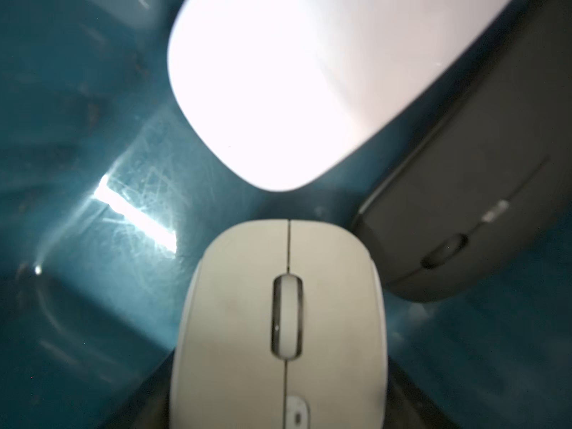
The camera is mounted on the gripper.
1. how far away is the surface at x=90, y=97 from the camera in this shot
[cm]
About 6.4cm.
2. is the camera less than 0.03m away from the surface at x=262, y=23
No.
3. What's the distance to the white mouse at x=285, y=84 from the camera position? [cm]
About 6.6cm.
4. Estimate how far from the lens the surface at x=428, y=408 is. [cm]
About 6.2cm.
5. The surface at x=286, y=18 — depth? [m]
About 0.060m.
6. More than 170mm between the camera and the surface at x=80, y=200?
No.
